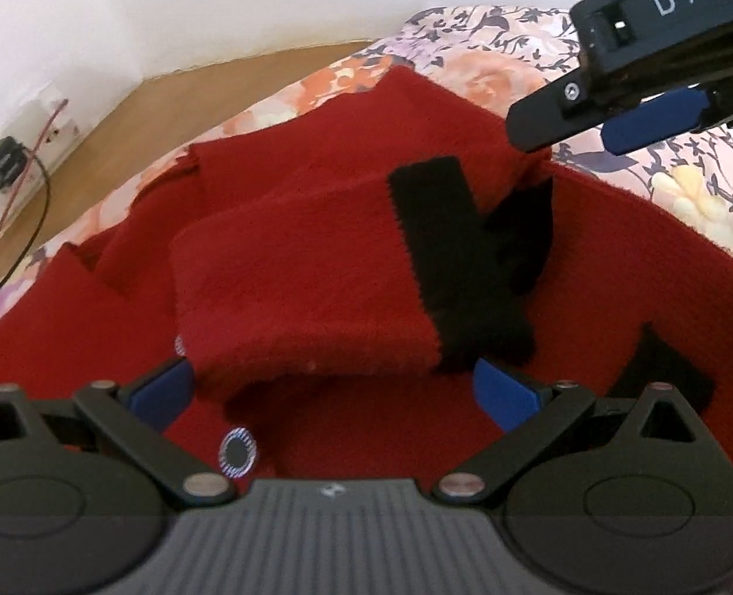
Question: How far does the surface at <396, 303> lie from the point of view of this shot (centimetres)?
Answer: approx. 18.3 centimetres

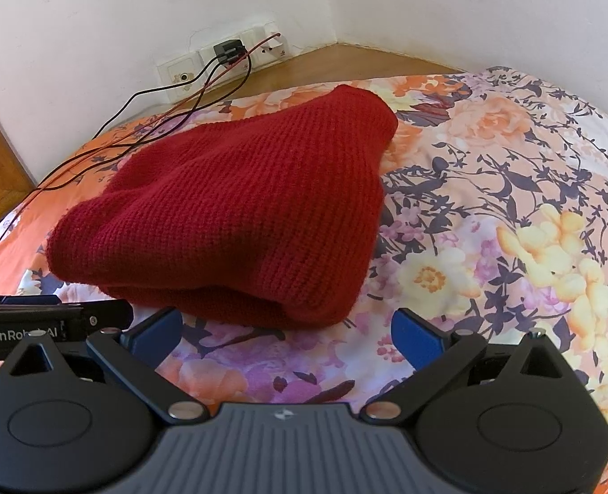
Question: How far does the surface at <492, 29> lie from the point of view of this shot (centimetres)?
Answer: approx. 37.6 centimetres

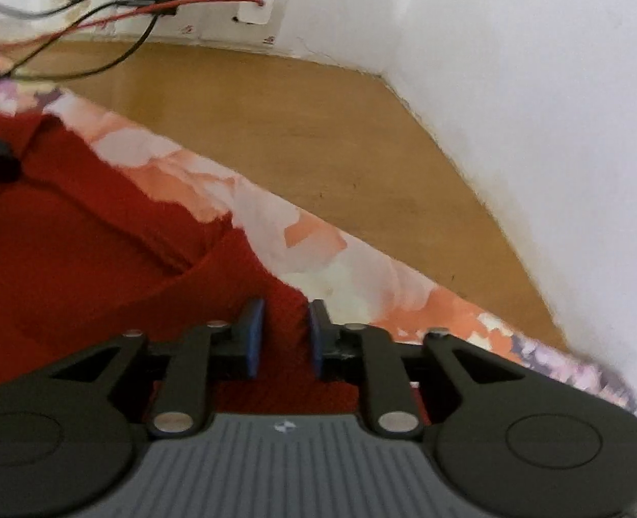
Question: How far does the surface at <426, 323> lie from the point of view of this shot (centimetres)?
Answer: approx. 20.3 centimetres

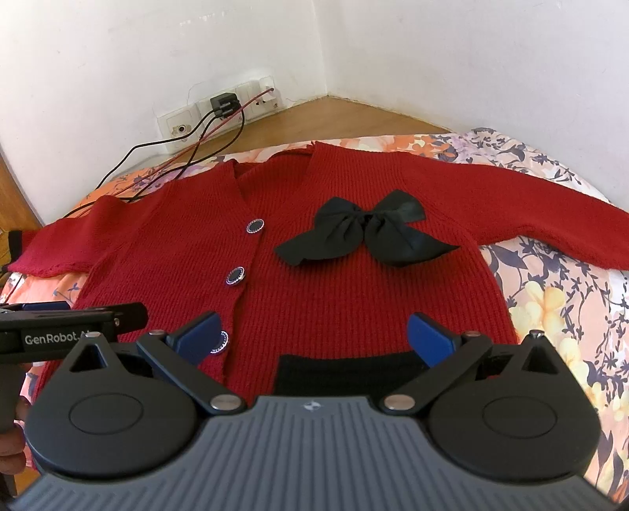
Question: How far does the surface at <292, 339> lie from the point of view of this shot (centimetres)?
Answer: approx. 22.0 centimetres

